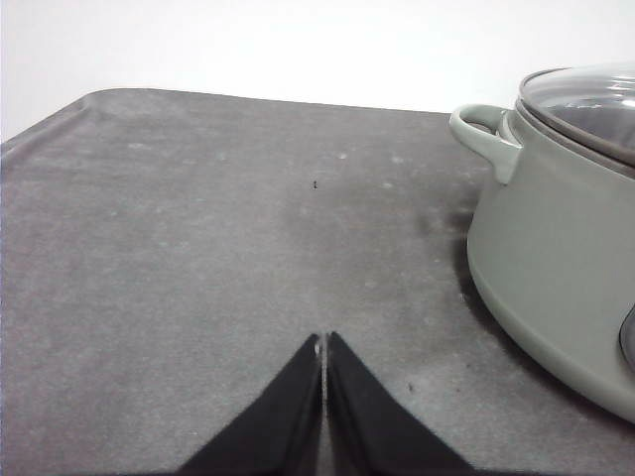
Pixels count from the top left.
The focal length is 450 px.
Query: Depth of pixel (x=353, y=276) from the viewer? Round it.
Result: Maybe 0.34 metres.
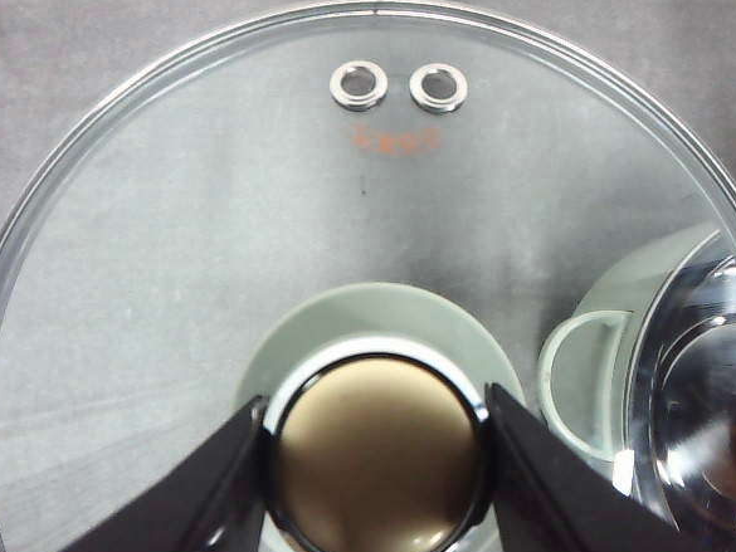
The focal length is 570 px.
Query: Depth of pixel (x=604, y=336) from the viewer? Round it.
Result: Maybe 0.28 metres.
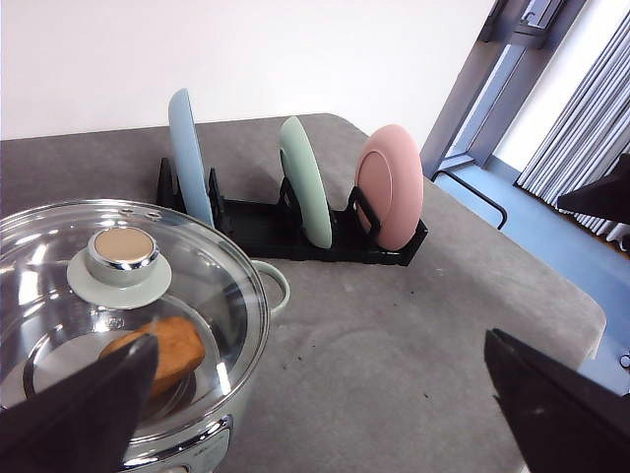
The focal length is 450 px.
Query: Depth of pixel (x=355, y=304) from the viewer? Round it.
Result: Maybe 0.65 metres.
